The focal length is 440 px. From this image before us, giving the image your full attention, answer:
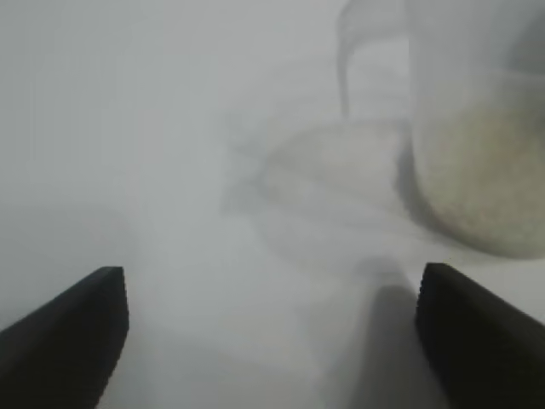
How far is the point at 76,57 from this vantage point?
29.9cm

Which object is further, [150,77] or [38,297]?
[150,77]

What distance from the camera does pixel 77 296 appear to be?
100 millimetres

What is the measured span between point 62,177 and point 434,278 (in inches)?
7.77

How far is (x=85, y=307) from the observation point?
3.97 inches

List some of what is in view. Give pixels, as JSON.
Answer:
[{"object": "rice scoop", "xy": [476, 153]}]

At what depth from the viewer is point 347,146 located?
0.197 metres

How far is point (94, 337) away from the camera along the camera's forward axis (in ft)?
0.349

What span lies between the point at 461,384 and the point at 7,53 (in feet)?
1.185

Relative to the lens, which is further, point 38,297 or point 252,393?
point 38,297

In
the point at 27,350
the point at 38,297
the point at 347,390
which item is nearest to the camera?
the point at 27,350

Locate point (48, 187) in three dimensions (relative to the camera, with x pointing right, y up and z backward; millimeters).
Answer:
(-120, 3, -232)

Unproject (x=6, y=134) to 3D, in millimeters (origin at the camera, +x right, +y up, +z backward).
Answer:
(-165, 36, -270)

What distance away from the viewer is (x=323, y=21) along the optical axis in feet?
0.829

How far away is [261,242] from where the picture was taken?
0.593 ft

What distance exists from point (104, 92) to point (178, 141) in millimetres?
76

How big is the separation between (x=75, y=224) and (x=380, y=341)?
0.152 m

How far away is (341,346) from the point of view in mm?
149
